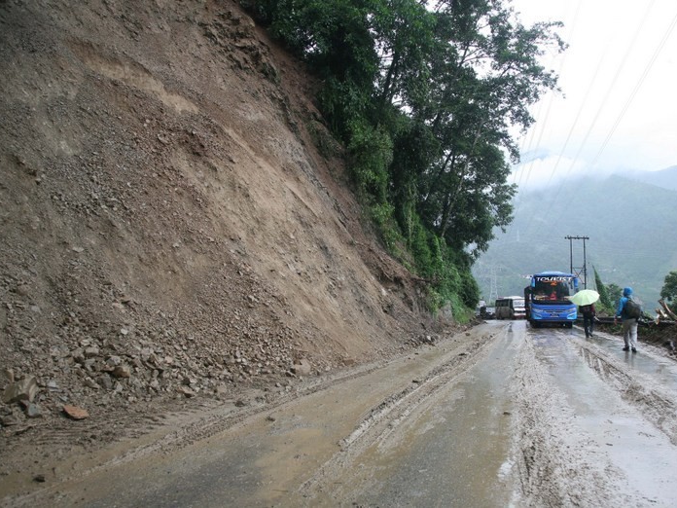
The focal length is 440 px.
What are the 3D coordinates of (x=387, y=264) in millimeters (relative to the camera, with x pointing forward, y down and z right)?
(15780, 363, 1766)

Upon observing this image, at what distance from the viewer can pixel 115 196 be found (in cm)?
776

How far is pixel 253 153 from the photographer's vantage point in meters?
11.7

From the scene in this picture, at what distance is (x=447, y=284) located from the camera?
23391 millimetres

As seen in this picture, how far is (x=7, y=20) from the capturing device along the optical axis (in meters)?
8.48

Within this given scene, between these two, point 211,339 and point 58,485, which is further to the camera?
point 211,339

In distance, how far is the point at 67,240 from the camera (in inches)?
260

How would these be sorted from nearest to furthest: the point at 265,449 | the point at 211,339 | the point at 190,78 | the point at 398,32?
the point at 265,449, the point at 211,339, the point at 190,78, the point at 398,32

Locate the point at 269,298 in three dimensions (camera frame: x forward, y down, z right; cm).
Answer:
(877, 87, -134)

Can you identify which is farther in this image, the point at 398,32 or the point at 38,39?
the point at 398,32

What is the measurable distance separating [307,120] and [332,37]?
317cm

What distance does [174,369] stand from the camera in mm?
6148

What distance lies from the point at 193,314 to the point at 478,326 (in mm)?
20315

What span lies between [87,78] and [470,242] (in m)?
26.9

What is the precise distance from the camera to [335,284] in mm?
11579

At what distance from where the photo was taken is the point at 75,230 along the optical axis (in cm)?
684

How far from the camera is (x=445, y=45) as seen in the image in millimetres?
18570

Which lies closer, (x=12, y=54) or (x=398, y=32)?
(x=12, y=54)

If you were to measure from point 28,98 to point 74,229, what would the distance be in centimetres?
284

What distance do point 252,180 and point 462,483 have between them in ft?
28.4

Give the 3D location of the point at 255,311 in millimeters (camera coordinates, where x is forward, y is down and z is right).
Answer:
(8216, 1066, -1526)

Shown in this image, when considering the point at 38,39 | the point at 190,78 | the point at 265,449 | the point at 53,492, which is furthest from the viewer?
the point at 190,78

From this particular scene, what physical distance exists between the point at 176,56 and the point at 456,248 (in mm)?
23772
